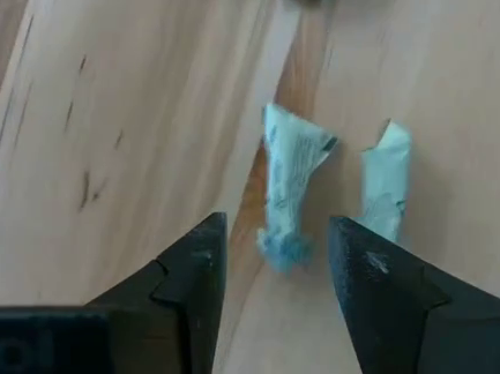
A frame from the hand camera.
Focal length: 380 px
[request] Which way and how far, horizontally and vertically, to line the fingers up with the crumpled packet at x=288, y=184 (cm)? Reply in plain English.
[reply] 0.2 centimetres right and 1.2 centimetres up to line up with the crumpled packet at x=288, y=184.
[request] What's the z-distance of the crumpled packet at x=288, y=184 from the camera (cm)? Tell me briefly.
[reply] Roughly 11.5 centimetres from the viewpoint.
